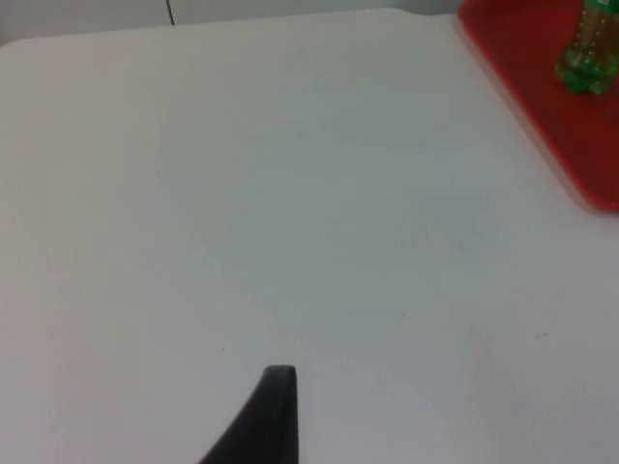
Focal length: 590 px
Q1. Checking: how far is the spot at 59,247 from my camera right now? In mm, please.
A1. Roughly 495 mm.

Q2. Compute the depth of the spot at 456,246 in camera coordinates. In mm, please.
A2. Roughly 490 mm.

Q3. Could you estimate how much farther the spot at 493,65 is from the camera than the spot at 323,366? In mm, please.
A3. Roughly 209 mm.

Q4. For this image, determine the depth of the spot at 234,82. In mm, please.
A4. Roughly 637 mm.

Q5. Of the spot at 396,164 and the spot at 112,82, which lies nearer to the camera?
A5. The spot at 396,164.

Q6. Estimate the distance that separates the spot at 456,246 and the spot at 112,82. In mm, please.
A6. Roughly 404 mm.

